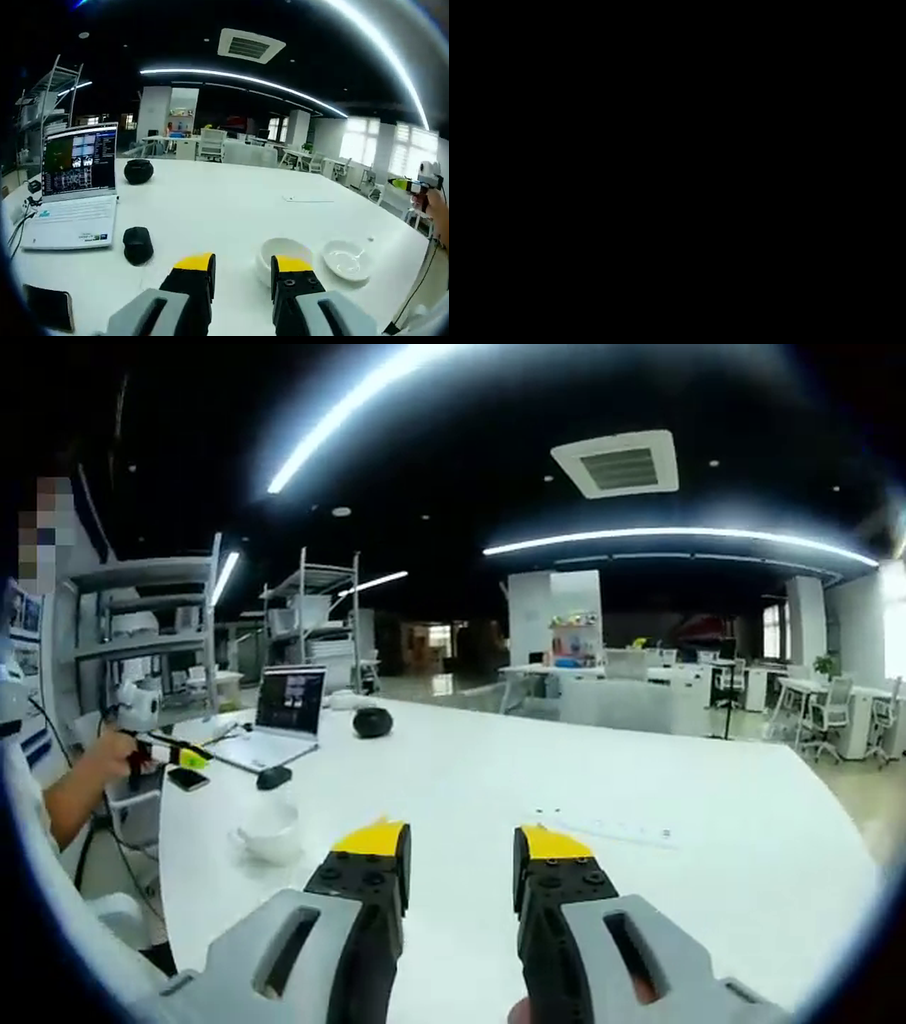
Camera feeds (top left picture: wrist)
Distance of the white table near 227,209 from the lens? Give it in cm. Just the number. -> 47.9
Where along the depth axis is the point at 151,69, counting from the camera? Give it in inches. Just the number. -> 122.5
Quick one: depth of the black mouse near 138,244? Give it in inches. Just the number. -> 9.2
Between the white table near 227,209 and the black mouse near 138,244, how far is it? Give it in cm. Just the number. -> 30.1
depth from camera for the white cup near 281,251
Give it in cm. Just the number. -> 24.4
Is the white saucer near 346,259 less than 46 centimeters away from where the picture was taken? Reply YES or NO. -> YES.
